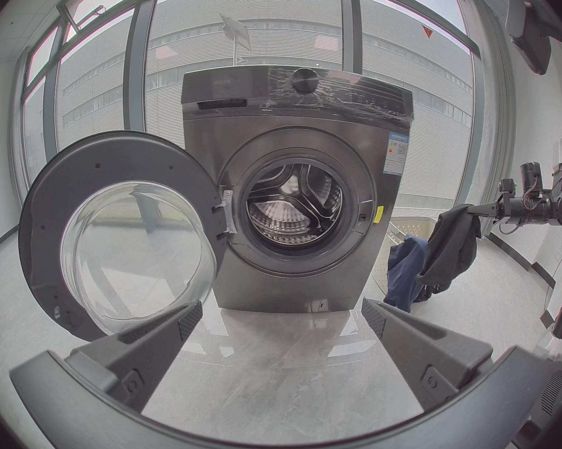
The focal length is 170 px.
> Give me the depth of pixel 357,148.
0.372 metres
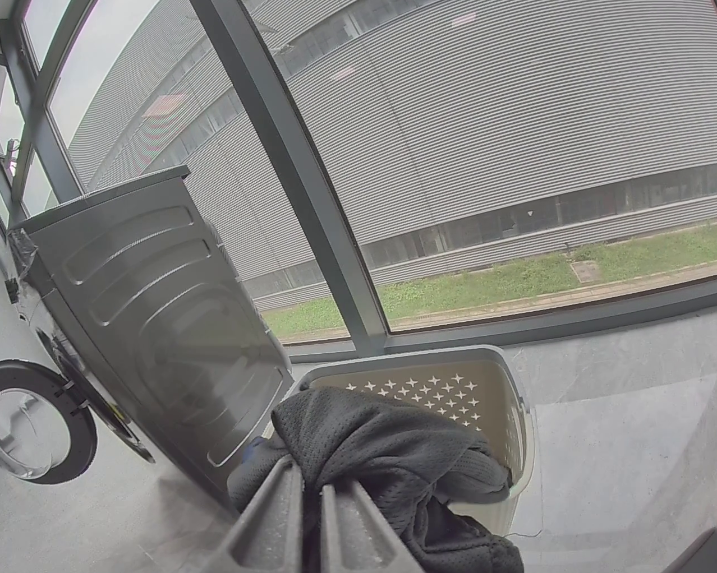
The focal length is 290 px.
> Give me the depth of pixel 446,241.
0.898 metres
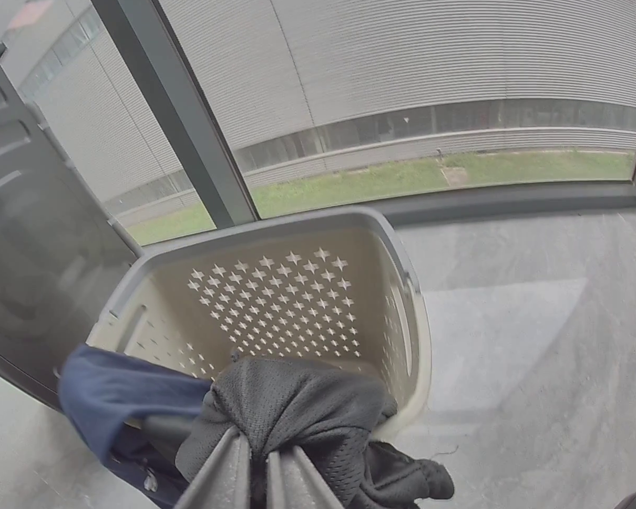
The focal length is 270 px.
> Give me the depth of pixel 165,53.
0.533 metres
